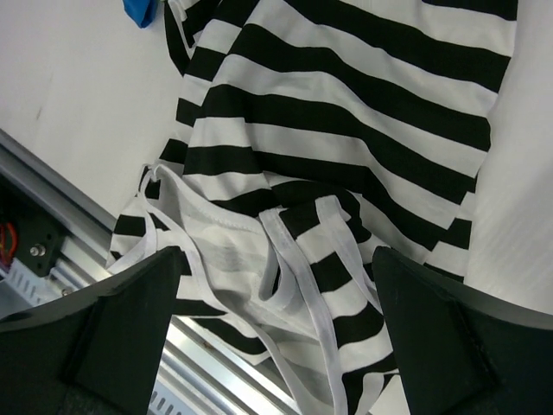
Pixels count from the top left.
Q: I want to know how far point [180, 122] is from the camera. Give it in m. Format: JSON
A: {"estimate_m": 0.27}
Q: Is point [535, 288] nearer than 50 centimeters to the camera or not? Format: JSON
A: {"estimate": true}
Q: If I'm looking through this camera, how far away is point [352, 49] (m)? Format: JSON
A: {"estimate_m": 0.22}
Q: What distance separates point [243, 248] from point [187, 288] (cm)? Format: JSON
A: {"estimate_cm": 6}
